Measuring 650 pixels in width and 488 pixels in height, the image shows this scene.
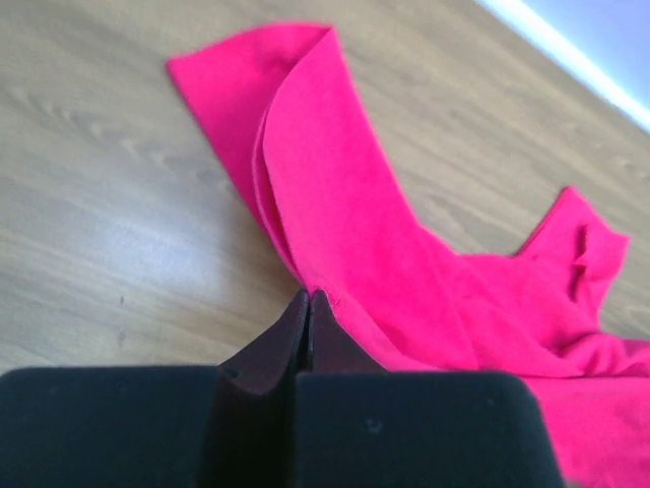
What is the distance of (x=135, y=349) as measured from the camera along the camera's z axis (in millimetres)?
277

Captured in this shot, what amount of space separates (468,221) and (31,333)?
0.366m

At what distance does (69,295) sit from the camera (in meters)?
0.266

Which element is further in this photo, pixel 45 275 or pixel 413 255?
pixel 413 255

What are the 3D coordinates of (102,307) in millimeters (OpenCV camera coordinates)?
(-156, 40, 272)

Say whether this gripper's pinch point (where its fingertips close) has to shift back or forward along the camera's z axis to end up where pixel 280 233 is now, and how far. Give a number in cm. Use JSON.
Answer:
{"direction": "forward", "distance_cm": 15.0}

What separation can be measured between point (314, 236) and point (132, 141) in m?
0.152

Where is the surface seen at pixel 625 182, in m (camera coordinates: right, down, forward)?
(0.362, -0.081, 0.478)

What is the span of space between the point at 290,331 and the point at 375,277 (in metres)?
0.236

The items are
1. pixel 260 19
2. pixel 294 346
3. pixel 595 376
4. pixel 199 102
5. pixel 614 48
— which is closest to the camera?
pixel 294 346

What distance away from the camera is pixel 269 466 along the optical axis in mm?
61

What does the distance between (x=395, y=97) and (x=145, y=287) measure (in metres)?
0.274

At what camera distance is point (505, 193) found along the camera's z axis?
40.9cm

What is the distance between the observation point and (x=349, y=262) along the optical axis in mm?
328

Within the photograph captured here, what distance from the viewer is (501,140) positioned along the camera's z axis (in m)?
0.415

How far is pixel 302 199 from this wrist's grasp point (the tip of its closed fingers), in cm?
17.4

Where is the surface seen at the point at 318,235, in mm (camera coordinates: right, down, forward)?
(-7, -11, 316)

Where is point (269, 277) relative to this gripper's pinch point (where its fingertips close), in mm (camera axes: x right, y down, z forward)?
(-40, 4, 166)

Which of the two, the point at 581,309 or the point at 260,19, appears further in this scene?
the point at 581,309

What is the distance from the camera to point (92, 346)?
0.879ft

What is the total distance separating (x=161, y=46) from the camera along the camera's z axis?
0.305 meters

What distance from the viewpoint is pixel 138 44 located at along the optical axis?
29.9 centimetres

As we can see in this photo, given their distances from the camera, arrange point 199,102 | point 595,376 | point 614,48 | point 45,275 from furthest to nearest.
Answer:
1. point 614,48
2. point 595,376
3. point 199,102
4. point 45,275

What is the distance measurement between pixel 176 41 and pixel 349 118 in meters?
0.151

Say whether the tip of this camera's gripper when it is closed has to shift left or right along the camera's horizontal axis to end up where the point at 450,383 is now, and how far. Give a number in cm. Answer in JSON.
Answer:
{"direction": "right", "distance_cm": 1.6}

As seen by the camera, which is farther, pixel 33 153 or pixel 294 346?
pixel 33 153

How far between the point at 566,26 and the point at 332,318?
51.4cm
